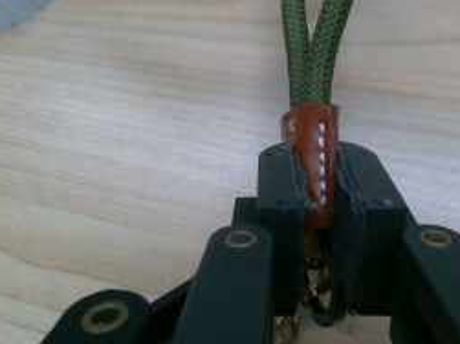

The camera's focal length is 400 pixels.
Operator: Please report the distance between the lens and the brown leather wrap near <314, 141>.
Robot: 8.9 cm
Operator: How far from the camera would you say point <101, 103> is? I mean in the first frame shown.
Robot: 15.0 cm
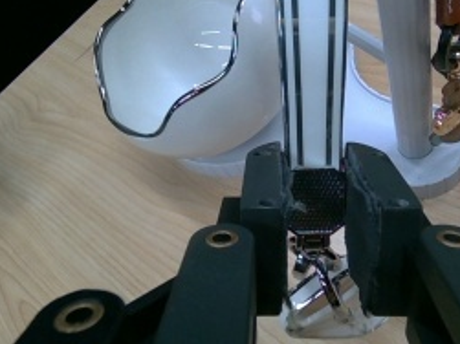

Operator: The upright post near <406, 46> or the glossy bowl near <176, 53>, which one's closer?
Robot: The upright post
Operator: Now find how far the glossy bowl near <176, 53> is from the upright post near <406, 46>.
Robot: 18.7 cm
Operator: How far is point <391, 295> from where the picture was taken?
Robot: 7.7 cm
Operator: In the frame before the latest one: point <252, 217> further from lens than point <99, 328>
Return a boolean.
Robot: True
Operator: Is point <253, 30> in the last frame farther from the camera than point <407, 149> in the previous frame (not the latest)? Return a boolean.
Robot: True
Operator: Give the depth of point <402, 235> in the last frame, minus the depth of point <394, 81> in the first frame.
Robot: -5.6 cm
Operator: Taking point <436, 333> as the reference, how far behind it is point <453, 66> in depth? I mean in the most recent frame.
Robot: 8.7 cm
